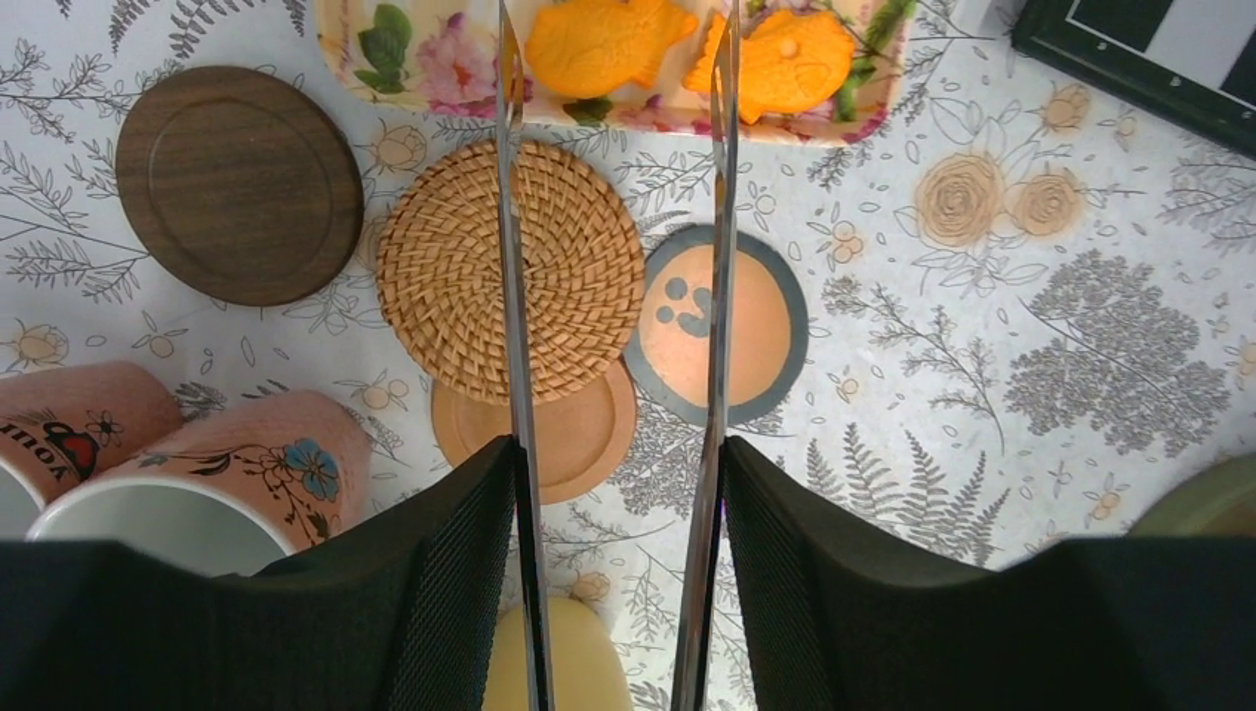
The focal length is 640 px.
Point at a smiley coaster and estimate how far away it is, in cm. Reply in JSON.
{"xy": [668, 347], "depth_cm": 28.3}
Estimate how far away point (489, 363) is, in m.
0.263
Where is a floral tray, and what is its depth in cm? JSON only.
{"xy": [433, 73], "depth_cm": 23.8}
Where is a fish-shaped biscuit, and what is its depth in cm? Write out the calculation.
Pixel: (599, 40)
Edges: (525, 49), (667, 49)
Span in the image = 667 - 525 = 142 px
Real span ≈ 5.2 cm
Depth = focal length × real span / span in the image = 640 × 5.2 / 142 = 23.4 cm
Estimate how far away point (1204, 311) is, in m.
0.299
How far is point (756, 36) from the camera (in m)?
0.233
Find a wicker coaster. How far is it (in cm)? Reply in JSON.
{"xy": [582, 240], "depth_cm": 25.7}
